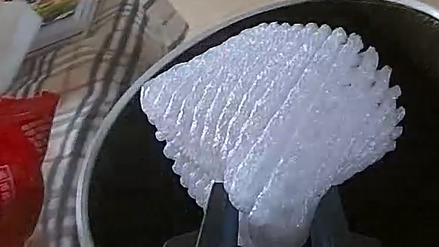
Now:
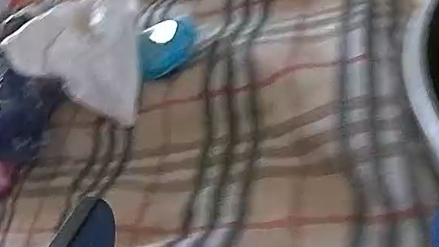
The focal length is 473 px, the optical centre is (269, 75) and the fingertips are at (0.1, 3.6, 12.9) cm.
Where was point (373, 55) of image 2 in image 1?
[80, 152]
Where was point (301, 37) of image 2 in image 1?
[44, 135]
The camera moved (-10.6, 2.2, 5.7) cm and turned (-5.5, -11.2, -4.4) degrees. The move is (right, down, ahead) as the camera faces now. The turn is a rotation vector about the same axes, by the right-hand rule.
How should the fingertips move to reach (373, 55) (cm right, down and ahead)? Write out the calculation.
Same point in image 1: (80, 152)
Lens distortion: too large to triangulate
Depth ≈ 21.1 cm
Right of the camera = (x - centre x) · depth / focal length = (373 - 269) · 21.1 / 473 = 4.6 cm
Down from the camera = (y - centre y) · depth / focal length = (55 - 75) · 21.1 / 473 = -0.9 cm
Offset = (right, down, depth) - fingertips = (4.6, -0.9, 21.1) - (0.1, 3.6, 12.9) = (4.5, -4.5, 8.2) cm
Between the fingers? no
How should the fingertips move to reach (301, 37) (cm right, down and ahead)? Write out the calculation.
Same point in image 1: (44, 135)
Lens distortion: too large to triangulate
Depth ≈ 24.4 cm
Right of the camera = (x - centre x) · depth / focal length = (301 - 269) · 24.4 / 473 = 1.7 cm
Down from the camera = (y - centre y) · depth / focal length = (37 - 75) · 24.4 / 473 = -2.0 cm
Offset = (right, down, depth) - fingertips = (1.7, -2.0, 24.4) - (0.1, 3.6, 12.9) = (1.6, -5.6, 11.5) cm
Between the fingers? no
